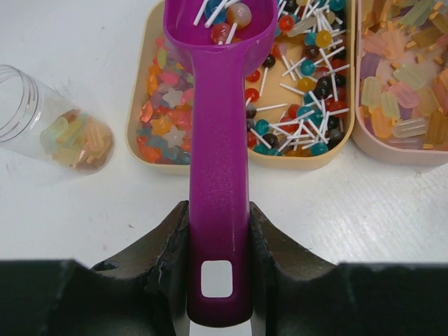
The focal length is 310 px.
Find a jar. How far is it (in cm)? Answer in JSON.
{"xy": [16, 113], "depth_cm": 23.5}
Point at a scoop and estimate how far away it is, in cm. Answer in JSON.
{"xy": [220, 64], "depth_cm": 13.1}
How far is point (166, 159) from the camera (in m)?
0.286
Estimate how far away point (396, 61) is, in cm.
28.2
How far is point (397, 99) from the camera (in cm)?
26.5
